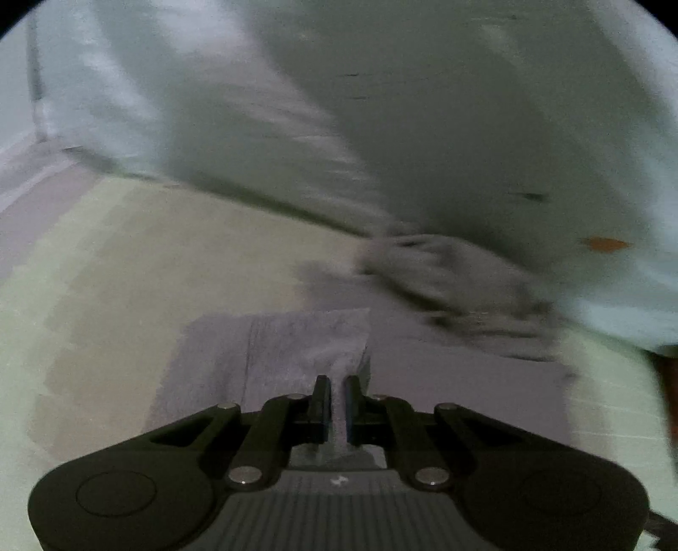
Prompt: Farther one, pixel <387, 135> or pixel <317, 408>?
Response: Pixel <387, 135>, it's more distant.

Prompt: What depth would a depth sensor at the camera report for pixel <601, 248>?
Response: Pixel <601, 248> sits about 26.8cm away.

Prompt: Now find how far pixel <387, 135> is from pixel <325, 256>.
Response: The distance is about 13.9cm.

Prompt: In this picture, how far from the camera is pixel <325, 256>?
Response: It's 33.0cm away.

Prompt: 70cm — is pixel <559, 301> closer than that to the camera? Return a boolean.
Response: true

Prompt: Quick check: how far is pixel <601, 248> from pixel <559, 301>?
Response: About 12.3cm.

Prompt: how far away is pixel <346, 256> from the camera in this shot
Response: It's 33.8cm away.

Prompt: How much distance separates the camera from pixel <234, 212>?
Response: Depth: 33.8cm.

